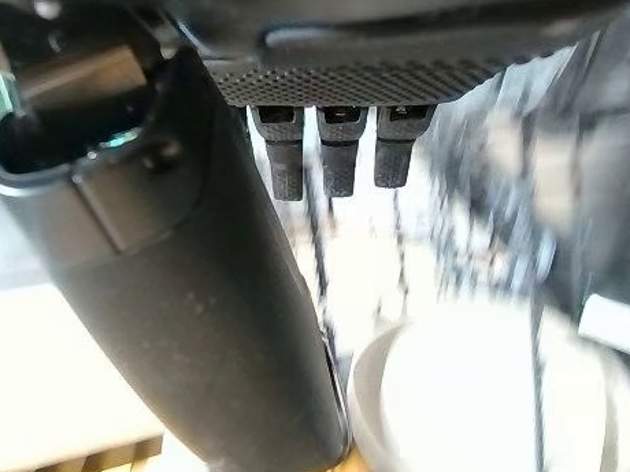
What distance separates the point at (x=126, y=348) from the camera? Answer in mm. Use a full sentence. Measured from the camera, the point at (x=126, y=348) is 61mm away.
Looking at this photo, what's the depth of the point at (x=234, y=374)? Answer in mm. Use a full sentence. The point at (x=234, y=374) lies at roughly 69mm from the camera.
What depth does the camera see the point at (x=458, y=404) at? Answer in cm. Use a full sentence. Along the camera's viewing axis, the point at (x=458, y=404) is 31.7cm out.
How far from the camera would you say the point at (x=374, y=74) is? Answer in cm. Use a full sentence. From the viewpoint of this photo, the point at (x=374, y=74) is 6.7cm away.
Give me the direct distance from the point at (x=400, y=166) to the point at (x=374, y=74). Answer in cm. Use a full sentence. distance from the point at (x=400, y=166) to the point at (x=374, y=74) is roughly 7.9cm
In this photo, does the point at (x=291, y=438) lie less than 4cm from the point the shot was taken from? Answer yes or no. No.
